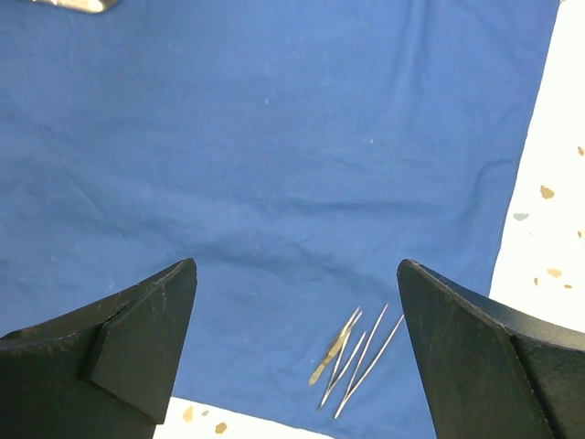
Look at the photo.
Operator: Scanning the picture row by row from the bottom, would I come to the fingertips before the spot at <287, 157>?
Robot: yes
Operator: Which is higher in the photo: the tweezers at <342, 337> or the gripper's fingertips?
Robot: the gripper's fingertips
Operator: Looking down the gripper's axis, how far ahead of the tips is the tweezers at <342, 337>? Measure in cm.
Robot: 7.3
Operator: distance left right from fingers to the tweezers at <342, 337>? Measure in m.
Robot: right by 0.047
